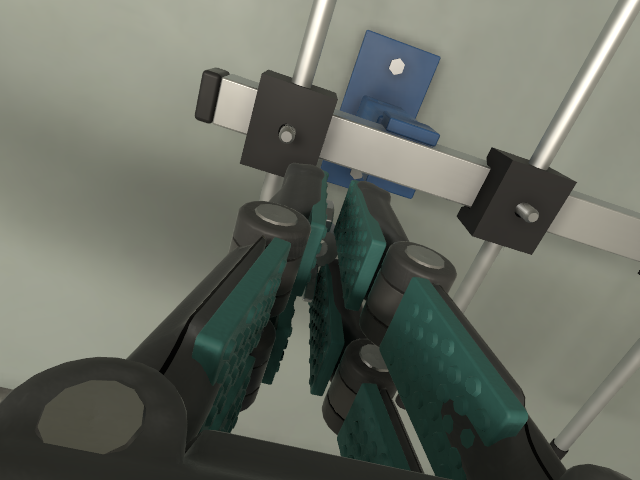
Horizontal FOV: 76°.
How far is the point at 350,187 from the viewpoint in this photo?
13.1 cm

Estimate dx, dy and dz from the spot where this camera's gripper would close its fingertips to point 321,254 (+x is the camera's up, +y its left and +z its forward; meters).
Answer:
(0.003, -0.001, 0.013)

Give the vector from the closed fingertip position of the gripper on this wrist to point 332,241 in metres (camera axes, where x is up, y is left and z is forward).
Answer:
(0.007, -0.005, 0.010)

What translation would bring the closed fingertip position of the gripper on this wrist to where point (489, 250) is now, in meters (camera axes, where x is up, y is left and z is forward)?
(0.003, -0.079, 0.060)

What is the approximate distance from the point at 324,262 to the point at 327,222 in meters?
0.02

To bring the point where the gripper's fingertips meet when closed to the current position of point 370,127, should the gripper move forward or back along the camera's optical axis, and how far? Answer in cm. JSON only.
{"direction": "forward", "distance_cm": 4.7}

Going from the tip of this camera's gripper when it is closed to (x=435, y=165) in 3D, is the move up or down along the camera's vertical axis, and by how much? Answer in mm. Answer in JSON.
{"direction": "up", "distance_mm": 41}

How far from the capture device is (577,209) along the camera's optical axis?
19.1 centimetres

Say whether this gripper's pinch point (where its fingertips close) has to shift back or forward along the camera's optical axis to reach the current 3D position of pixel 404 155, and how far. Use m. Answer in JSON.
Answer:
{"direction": "forward", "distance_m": 0.051}

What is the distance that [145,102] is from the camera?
27.6 cm

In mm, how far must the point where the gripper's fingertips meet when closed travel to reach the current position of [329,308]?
16

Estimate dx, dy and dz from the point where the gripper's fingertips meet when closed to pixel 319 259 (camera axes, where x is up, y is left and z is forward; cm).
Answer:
(0.1, -0.1, 1.3)

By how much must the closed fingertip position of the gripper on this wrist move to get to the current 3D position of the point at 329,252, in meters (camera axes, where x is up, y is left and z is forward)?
(0.003, -0.004, 0.011)

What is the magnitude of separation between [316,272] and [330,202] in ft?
0.08

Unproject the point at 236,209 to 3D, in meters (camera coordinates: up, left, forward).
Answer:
(0.023, 0.063, 0.310)

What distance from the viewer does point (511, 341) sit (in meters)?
0.36

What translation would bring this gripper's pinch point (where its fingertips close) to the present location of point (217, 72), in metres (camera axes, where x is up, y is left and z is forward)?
(0.076, 0.041, 0.040)

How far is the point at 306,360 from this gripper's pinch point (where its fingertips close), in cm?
26.5

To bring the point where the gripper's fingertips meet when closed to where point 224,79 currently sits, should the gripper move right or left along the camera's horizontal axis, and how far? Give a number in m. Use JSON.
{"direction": "left", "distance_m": 0.038}
